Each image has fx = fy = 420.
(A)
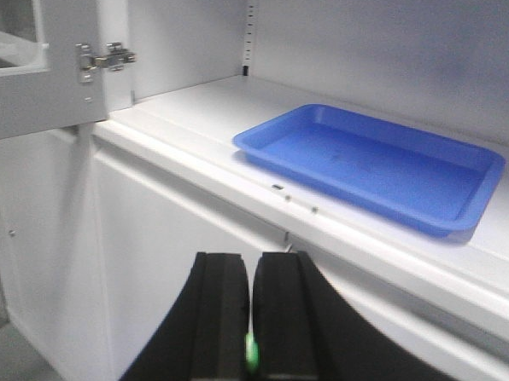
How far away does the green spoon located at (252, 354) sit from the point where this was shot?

8.2 cm

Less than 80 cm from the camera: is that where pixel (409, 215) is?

Yes

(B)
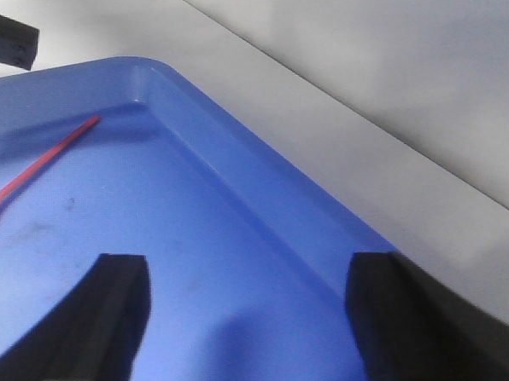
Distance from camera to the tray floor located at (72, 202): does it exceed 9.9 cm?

Yes

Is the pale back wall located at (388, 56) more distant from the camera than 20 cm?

Yes

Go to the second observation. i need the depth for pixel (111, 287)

9.2 cm

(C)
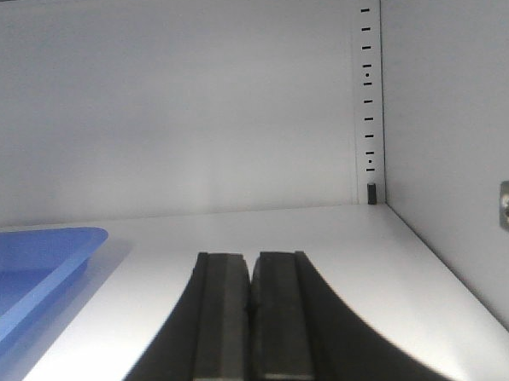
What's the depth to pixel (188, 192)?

51.8 cm

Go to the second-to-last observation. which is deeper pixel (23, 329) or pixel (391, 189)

Pixel (391, 189)

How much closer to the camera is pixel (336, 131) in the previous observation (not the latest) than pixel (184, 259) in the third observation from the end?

30.0 cm

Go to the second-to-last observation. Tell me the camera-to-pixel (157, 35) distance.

46.4 cm

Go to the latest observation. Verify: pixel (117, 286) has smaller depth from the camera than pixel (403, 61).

Yes

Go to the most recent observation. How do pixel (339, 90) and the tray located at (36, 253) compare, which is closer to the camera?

The tray located at (36, 253)

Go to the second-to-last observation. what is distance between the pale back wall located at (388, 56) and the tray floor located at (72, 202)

25.9 cm

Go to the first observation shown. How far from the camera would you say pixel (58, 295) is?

108.5 cm

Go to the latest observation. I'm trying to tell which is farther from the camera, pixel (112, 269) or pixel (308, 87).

Pixel (308, 87)

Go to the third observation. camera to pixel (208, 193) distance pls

51.7 cm

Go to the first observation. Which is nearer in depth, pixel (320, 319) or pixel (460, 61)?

Pixel (320, 319)

